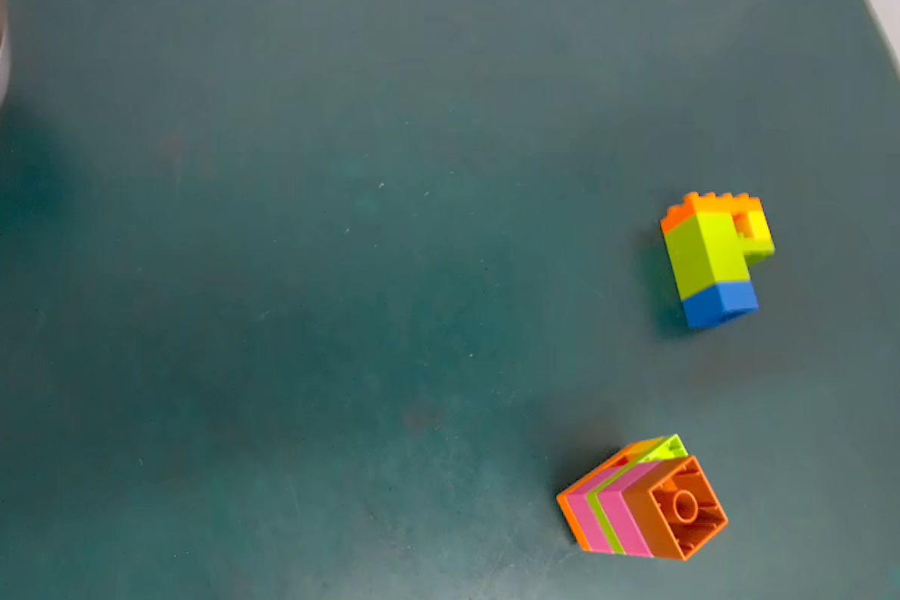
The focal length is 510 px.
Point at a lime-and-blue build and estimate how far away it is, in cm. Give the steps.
Pixel: (714, 228)
Edge pixels: (706, 194), (738, 315)
Apparent span = √((738 - 706)² + (315 - 194)²) = 125 px
True span ≈ 8.0 cm
Depth = focal length × true span / apparent span = 510 × 8.0 / 125 = 32.6 cm
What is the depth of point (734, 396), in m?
0.349
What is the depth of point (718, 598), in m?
0.307
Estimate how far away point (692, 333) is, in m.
0.350
